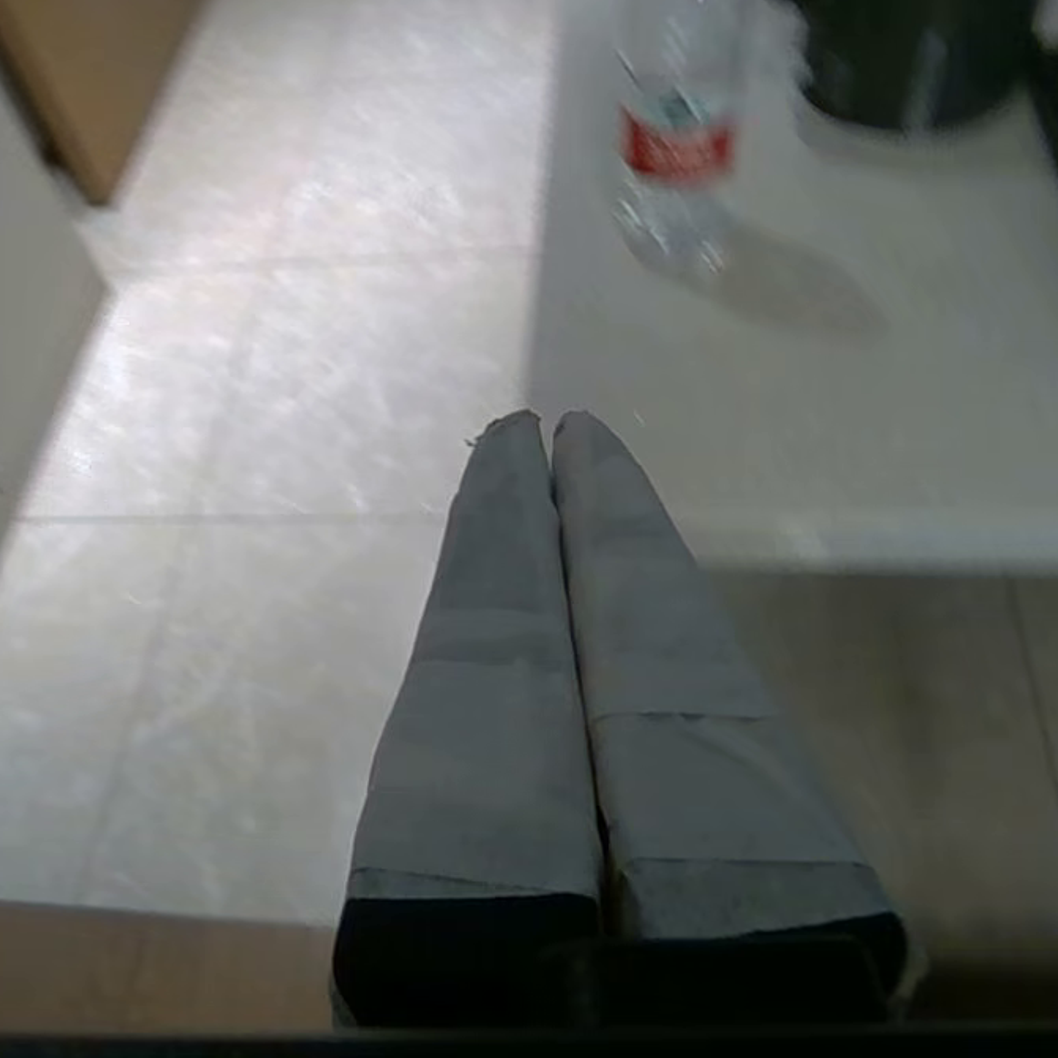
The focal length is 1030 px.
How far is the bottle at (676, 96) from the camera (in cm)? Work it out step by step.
Real size ≈ 5.9 cm
Opposite edges: (621, 93), (738, 101)
Size in pixels = √((738 - 621)² + (101 - 93)²) = 117 px
Distance from the camera = focal length · real size / size in pixels = 1030 · 5.9 / 117 = 51.9 cm
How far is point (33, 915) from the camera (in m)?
1.306
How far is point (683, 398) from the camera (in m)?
0.548
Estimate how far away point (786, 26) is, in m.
0.729
